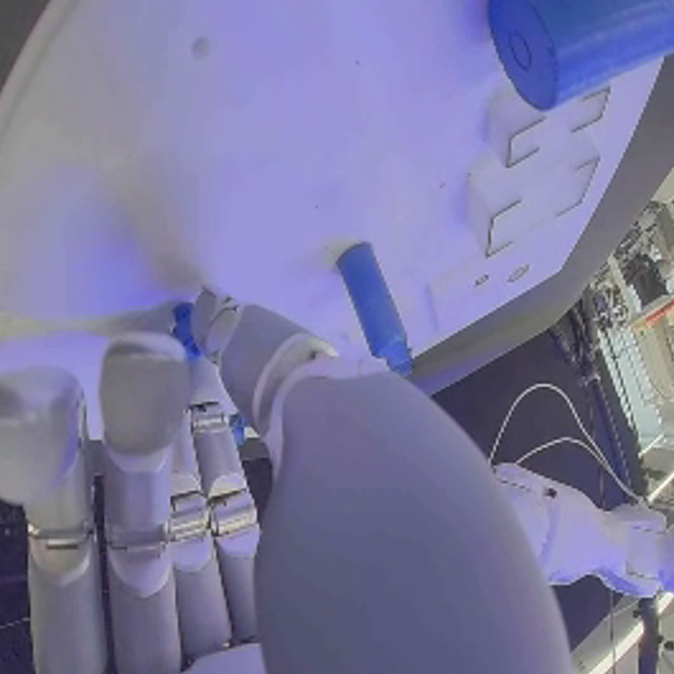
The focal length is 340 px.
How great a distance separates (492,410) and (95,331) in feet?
2.445

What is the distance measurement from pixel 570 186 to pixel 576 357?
0.718 meters

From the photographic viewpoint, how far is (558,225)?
0.799 ft

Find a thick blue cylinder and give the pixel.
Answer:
[586,19]

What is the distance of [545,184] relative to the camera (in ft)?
0.507

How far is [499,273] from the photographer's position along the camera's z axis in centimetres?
26.8

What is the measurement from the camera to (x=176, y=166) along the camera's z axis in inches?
3.67

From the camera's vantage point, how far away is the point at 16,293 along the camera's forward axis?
0.087 m

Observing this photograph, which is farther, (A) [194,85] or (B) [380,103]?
(B) [380,103]

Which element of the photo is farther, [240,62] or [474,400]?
[474,400]

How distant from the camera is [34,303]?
9.5 centimetres

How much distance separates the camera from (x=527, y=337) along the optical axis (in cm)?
67.3

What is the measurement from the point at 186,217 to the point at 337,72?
0.061 meters

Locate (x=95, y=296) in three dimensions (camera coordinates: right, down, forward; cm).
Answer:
(-9.0, -1.7, 11.1)

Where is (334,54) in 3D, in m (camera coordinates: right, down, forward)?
(0.001, -0.065, 0.089)

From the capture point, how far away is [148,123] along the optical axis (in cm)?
7.8

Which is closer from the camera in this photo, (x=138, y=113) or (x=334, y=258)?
(x=138, y=113)

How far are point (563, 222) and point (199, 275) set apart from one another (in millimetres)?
266
